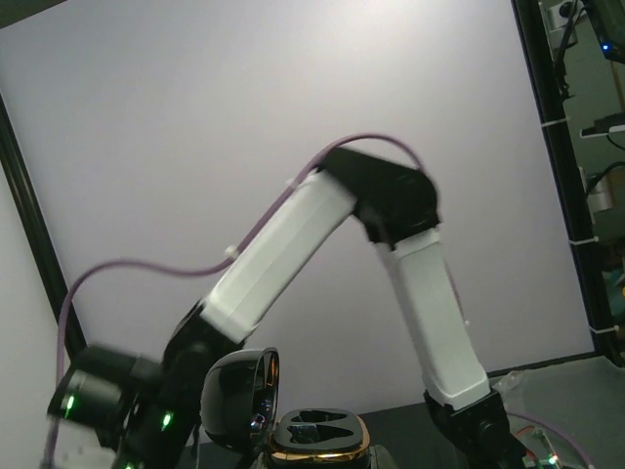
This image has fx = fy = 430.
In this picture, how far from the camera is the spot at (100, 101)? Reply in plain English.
The camera is separated from the spot at (100, 101) by 33.7 inches.
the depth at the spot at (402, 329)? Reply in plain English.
The range from the camera to the spot at (402, 329) is 31.5 inches.
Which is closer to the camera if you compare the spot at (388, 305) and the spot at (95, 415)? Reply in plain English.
Measured from the camera, the closer of the spot at (388, 305) and the spot at (95, 415) is the spot at (95, 415).
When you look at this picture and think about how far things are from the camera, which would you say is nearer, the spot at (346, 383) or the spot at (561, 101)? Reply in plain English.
Of the spot at (346, 383) and the spot at (561, 101), the shallower in depth is the spot at (561, 101).
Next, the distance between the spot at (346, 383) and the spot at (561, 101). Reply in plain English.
A string stretched from the spot at (346, 383) to the spot at (561, 101) would measure 24.8 inches.
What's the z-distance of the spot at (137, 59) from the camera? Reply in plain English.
The estimated depth of the spot at (137, 59) from the camera is 32.8 inches.
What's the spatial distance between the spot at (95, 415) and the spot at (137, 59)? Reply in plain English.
In the real scene, the spot at (95, 415) and the spot at (137, 59) are separated by 27.6 inches, point to point.
